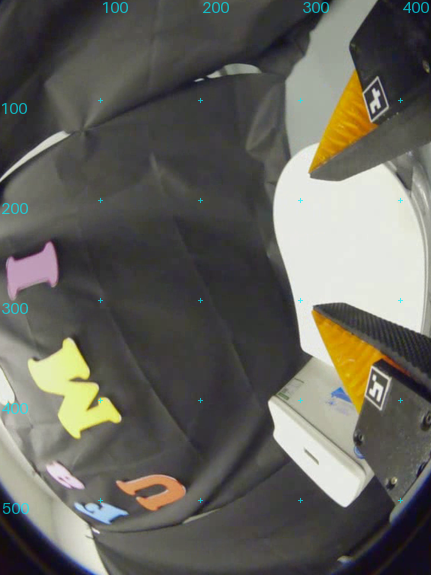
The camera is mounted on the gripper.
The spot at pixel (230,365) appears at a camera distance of 41.8 inches.
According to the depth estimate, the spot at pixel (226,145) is 35.5 inches from the camera.
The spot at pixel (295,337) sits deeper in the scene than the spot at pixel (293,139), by 14.1 inches.
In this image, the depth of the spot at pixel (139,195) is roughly 32.8 inches.
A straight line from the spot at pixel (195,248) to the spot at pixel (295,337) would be 30.1 inches long.
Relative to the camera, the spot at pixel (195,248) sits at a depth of 37.9 inches.
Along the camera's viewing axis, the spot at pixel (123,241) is 32.9 inches out.
